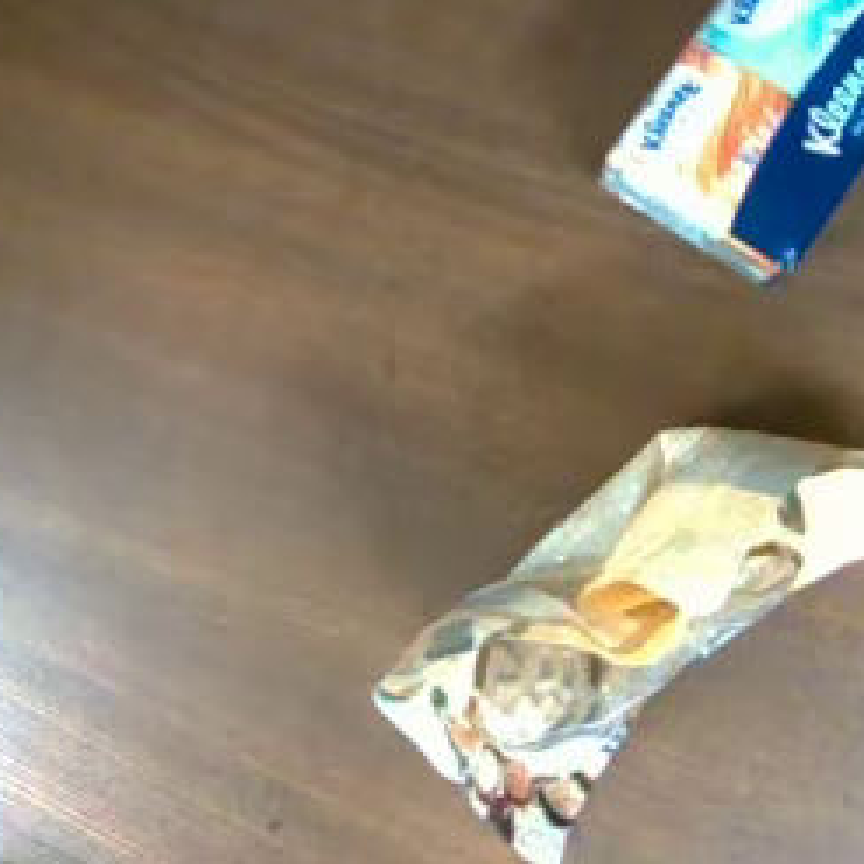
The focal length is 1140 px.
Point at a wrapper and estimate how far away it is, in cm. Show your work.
Location: (739, 512)
Edges: (447, 777), (855, 453)
Apparent span = sqrt((855 - 447)**2 + (777 - 453)**2) = 521 px
True span ~ 17.2 cm
Distance = focal length * true span / apparent span = 1140 * 17.2 / 521 = 37.6 cm
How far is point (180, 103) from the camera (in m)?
0.48
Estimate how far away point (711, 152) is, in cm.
38.6
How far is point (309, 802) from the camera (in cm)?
43.8
